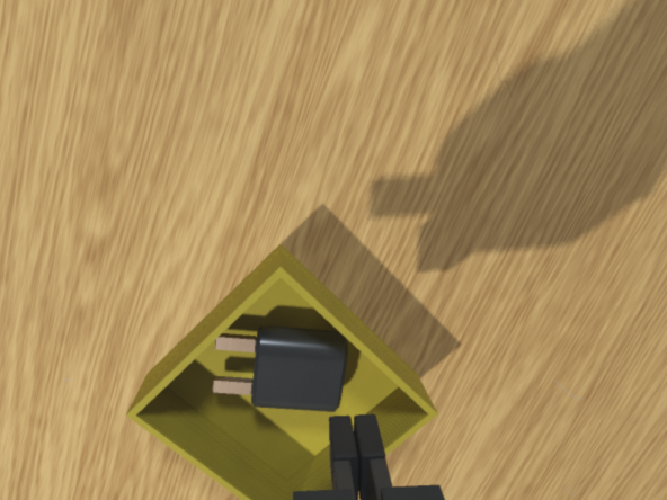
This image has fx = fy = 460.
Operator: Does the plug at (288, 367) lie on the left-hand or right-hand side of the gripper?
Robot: left
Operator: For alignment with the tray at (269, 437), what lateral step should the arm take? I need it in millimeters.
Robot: 31 mm left
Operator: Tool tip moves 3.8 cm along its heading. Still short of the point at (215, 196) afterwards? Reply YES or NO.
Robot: YES
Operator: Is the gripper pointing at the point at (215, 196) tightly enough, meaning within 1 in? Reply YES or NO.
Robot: NO
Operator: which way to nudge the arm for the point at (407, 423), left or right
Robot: right
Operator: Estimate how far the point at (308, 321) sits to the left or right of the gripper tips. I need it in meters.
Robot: 0.012 m left
